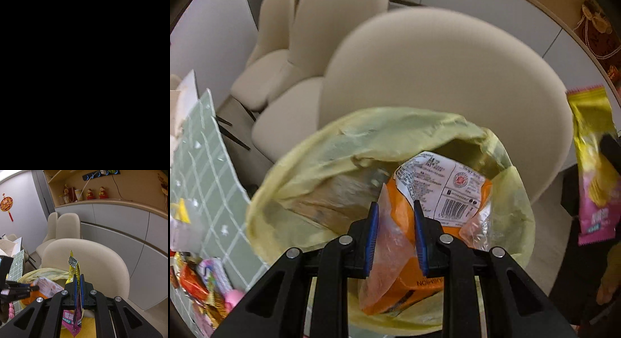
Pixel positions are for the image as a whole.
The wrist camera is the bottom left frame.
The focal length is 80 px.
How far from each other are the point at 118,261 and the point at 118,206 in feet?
1.280

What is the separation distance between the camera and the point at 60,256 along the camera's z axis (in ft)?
0.941

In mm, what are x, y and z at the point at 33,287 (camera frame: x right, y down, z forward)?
(-156, 104, 200)

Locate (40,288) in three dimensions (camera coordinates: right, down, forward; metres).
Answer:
(-0.146, 0.115, 0.220)

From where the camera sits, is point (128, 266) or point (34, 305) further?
point (128, 266)

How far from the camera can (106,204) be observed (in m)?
0.452

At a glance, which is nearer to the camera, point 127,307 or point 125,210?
point 127,307

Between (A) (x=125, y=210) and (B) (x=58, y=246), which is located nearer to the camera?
(B) (x=58, y=246)

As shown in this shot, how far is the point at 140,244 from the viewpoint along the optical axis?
0.409m

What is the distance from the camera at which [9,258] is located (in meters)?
0.118

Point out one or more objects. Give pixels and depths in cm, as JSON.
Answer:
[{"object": "yellow trash bag", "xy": [46, 272], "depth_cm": 28.7}, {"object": "grey cabinet wall", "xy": [142, 234], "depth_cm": 37.2}]

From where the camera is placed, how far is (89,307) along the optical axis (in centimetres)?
6.5

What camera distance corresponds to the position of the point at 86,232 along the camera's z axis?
815 millimetres

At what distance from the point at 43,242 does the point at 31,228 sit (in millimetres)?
819

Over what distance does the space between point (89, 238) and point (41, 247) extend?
873 millimetres

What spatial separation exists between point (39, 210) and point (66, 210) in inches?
51.38

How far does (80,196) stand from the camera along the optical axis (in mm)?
869

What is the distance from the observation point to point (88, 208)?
60.2cm
